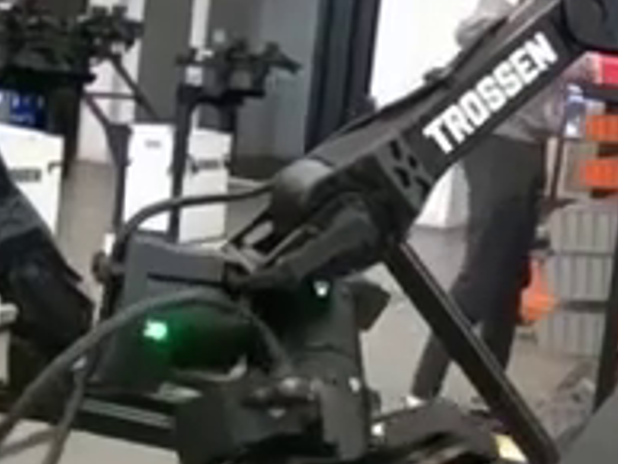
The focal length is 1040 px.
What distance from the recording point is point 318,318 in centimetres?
56.0

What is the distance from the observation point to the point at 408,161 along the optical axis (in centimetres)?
56.2

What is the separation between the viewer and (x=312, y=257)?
0.542m

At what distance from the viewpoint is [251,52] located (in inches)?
177.74

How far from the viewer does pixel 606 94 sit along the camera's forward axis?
99.27 inches

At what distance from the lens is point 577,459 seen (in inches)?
3.08

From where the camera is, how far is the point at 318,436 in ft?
1.655

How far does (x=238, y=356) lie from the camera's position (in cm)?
54.8
